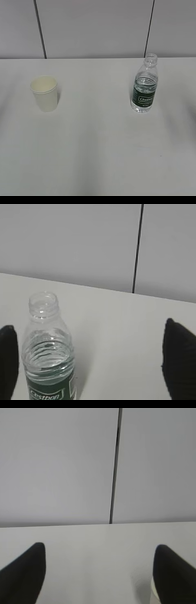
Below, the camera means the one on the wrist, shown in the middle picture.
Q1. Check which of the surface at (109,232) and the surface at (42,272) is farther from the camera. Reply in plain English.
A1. I think the surface at (42,272).

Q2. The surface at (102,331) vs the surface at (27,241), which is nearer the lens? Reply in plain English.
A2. That's the surface at (102,331).

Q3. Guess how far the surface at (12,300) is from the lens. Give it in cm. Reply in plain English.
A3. Depth: 54.8 cm.

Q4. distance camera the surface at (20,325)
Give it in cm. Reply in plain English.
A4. Roughly 49.3 cm.

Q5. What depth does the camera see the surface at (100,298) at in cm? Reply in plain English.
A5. Roughly 55.9 cm from the viewpoint.

